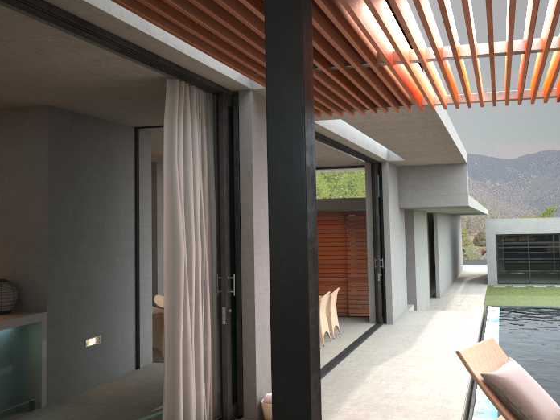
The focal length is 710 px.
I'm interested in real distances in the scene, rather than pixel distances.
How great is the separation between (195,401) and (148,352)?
3214mm

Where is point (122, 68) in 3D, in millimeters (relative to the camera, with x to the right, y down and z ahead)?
(-1236, -1110, 5554)

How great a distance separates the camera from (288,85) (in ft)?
7.14

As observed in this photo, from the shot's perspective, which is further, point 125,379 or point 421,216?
point 421,216

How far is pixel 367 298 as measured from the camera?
62.0 feet

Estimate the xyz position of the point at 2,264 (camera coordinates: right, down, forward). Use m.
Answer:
(-2.79, 0.54, 7.24)

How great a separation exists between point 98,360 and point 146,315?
45.4 inches

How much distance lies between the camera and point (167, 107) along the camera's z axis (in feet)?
19.3

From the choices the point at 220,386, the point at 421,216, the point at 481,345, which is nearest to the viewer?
the point at 481,345

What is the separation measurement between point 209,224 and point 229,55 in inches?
92.8

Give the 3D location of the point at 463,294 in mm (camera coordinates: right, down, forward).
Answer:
(6652, 3074, 25938)

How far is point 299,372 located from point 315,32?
2487 mm

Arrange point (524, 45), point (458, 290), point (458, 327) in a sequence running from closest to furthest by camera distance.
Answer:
1. point (524, 45)
2. point (458, 327)
3. point (458, 290)

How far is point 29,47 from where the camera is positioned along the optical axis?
4.86 m

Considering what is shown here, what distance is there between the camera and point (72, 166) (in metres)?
7.51

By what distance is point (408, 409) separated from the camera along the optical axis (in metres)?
7.83

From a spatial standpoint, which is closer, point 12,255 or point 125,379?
point 12,255

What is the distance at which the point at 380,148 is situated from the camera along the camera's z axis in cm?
1345

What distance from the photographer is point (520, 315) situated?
1532 cm

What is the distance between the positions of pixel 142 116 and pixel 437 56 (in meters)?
4.29

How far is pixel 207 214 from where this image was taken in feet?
21.1

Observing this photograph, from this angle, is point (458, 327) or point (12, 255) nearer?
point (12, 255)

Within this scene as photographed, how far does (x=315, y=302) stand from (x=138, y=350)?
6955 millimetres
